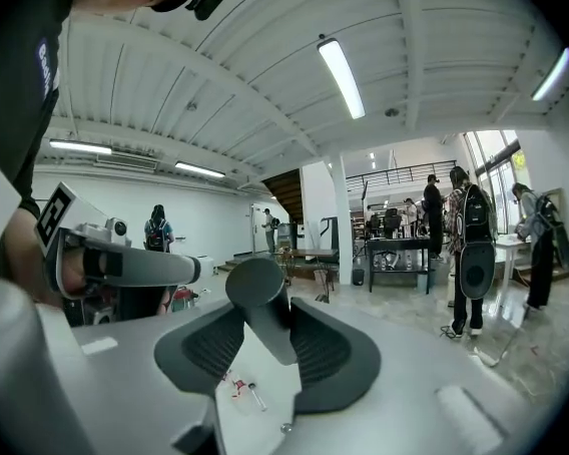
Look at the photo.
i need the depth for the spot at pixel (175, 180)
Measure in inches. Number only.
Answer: 130.3
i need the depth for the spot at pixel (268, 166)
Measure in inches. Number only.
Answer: 153.1
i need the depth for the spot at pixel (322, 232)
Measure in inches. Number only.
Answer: 143.5
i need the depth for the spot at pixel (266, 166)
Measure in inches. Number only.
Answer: 154.6
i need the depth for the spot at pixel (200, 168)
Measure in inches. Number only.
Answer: 111.2
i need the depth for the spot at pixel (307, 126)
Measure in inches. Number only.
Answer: 94.8
